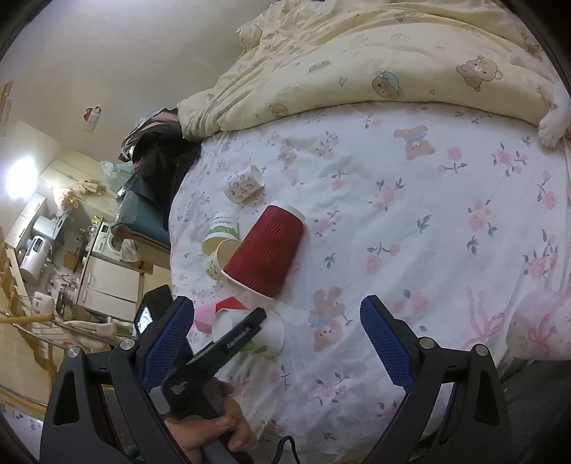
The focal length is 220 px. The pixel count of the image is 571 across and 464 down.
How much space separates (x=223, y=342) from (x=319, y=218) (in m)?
0.223

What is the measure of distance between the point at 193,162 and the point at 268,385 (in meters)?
0.904

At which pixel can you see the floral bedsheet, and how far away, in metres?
[410,228], 0.217 metres

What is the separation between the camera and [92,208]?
7.526ft

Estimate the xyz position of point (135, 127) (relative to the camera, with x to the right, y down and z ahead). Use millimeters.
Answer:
(-1067, -833, 1261)

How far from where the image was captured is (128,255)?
0.901 metres

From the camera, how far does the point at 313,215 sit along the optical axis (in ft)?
1.111

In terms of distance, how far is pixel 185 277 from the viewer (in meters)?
0.523

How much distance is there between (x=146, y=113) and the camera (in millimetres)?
1255

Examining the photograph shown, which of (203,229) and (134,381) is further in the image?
(203,229)

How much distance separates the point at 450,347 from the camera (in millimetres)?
135

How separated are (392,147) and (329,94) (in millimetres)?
174

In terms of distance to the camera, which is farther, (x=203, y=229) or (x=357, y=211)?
(x=203, y=229)

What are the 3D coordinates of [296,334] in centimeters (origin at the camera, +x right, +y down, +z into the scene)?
(2.7, 12.9, 27.2)

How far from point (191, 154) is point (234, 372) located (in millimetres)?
990

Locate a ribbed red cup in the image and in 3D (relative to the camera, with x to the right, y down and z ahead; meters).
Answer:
(266, 255), at (-0.014, 0.024, 0.291)

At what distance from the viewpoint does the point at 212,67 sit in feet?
3.834

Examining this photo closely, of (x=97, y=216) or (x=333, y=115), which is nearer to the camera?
(x=333, y=115)

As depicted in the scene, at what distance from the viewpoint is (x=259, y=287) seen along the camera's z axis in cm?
28.3
